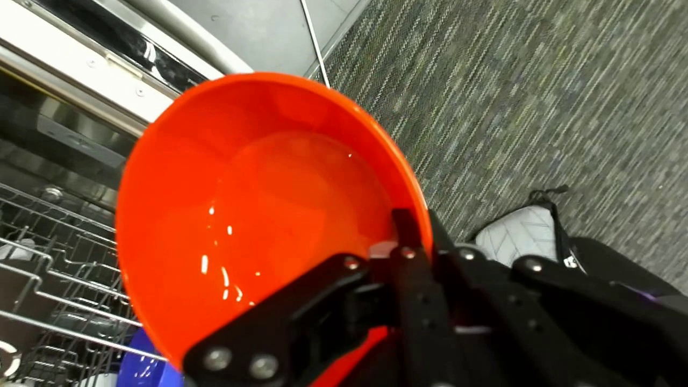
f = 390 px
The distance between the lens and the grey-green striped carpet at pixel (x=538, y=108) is 1.5 m.
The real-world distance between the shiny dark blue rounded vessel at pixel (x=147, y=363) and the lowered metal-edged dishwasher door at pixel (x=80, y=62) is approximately 0.4 m.
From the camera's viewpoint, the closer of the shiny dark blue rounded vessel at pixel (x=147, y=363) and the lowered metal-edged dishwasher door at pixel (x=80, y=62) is the lowered metal-edged dishwasher door.
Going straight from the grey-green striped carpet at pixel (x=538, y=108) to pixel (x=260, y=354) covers 1.6 m.
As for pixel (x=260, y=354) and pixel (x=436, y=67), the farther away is pixel (x=436, y=67).
